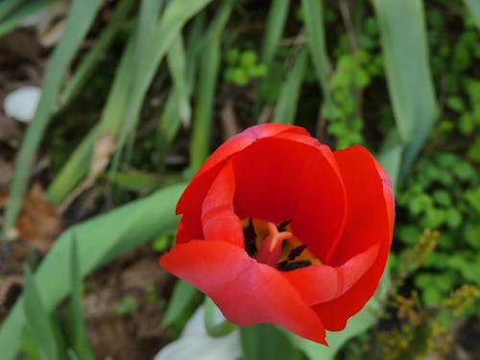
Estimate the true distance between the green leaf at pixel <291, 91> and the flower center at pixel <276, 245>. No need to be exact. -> 0.23 m
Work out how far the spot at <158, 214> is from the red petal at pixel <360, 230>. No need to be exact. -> 0.14 m
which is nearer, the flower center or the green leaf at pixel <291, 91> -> the flower center
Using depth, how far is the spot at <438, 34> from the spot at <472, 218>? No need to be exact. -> 0.11 m
